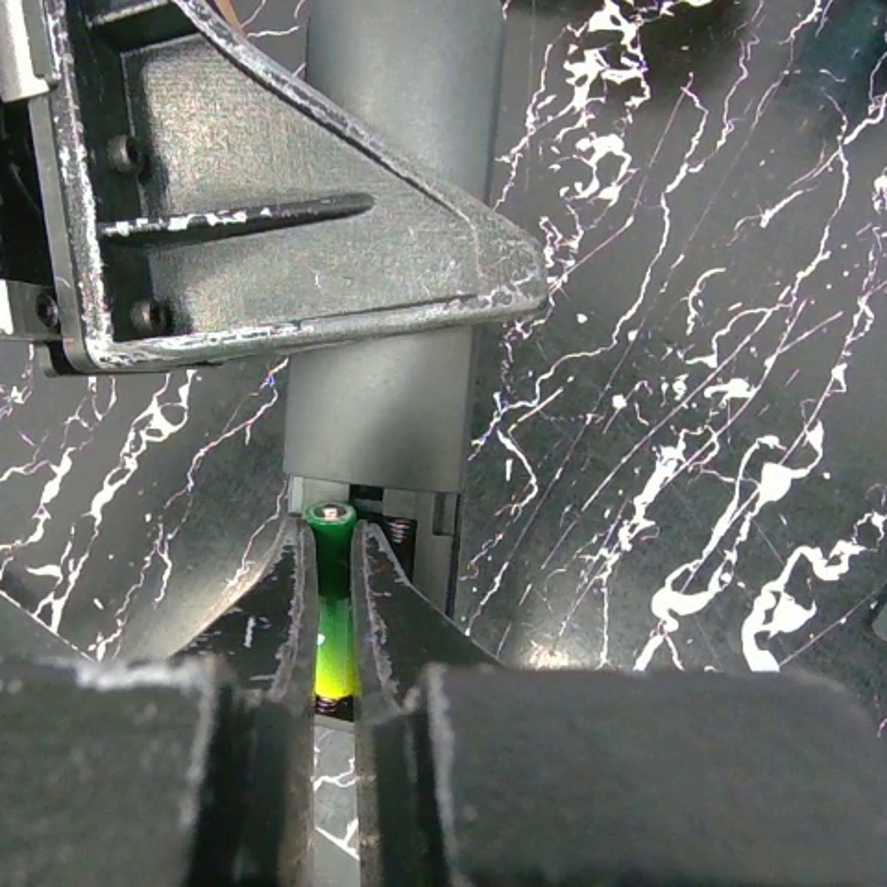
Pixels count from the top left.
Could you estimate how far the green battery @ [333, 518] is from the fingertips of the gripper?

about 0.8 cm

